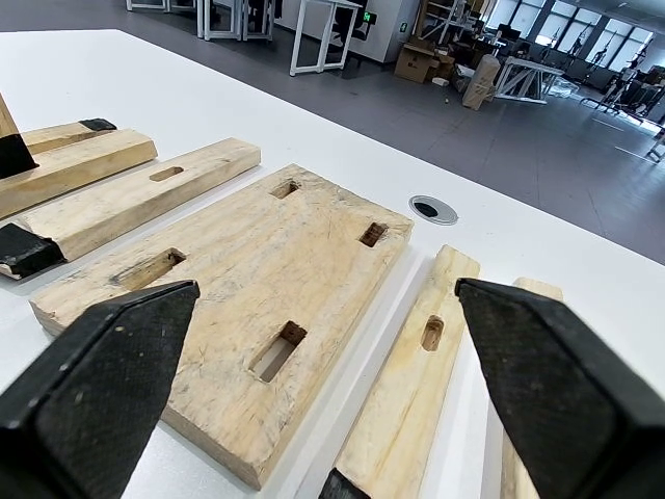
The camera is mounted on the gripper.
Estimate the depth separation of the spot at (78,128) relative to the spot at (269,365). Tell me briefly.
by 130 mm

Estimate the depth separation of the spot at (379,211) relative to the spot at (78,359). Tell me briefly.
by 233 mm

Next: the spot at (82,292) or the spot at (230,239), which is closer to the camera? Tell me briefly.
The spot at (82,292) is closer.

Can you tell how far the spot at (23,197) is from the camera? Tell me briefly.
About 217 mm.

